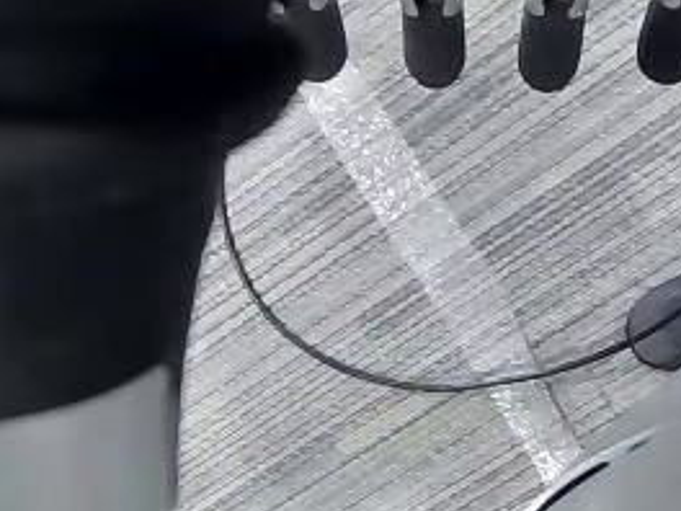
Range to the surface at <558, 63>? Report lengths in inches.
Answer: 6.9 inches
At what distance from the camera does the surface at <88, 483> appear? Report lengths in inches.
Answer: 2.7 inches
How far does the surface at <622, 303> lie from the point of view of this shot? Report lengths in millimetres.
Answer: 571 millimetres
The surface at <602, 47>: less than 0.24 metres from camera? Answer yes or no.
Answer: no
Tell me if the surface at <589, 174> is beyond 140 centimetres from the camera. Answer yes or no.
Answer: no
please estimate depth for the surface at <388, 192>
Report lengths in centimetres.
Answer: 63.0 centimetres
